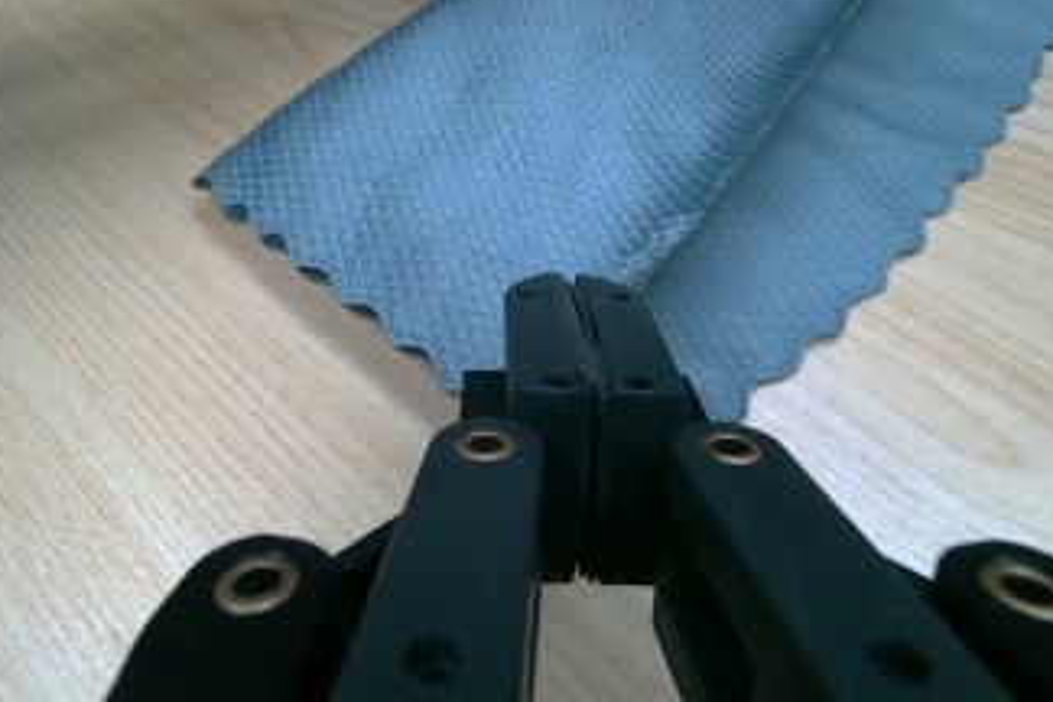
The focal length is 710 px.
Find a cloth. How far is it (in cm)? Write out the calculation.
Position in the image: (684, 108)
Opposite edges: (206, 169), (973, 169)
Apparent size = 973 - 206 = 767 px
Real size ~ 16.7 cm
Distance = focal length * real size / apparent size = 710 * 16.7 / 767 = 15.5 cm
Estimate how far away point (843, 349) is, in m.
0.128
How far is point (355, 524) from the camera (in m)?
0.117
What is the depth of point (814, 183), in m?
0.151
